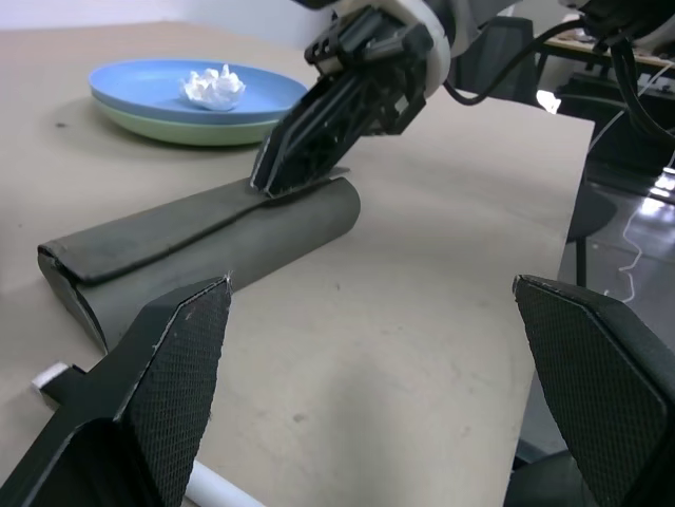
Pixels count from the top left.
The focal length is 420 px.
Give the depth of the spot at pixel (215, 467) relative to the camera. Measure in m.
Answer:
roughly 0.140 meters
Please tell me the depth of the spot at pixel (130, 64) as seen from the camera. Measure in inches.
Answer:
roughly 16.5 inches
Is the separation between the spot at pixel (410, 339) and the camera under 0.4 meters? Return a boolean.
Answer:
true
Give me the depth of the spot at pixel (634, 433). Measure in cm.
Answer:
roughly 6.1 centimeters
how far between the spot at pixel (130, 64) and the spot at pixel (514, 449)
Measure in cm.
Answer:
roughly 46.6 centimeters
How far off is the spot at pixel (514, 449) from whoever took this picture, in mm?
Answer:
roughly 164 millimeters
